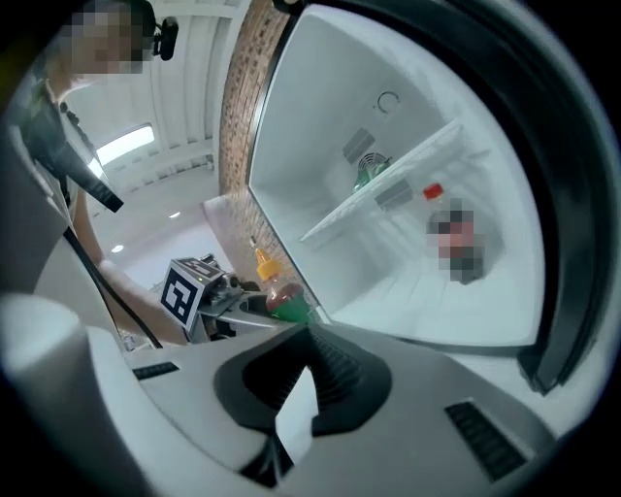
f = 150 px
nearer of the shelf seen at (x=375, y=199) and the point at (x=247, y=287)	The shelf seen at (x=375, y=199)
the point at (x=371, y=277) observed depth	392 mm
the point at (x=318, y=277) camera distance	362 mm
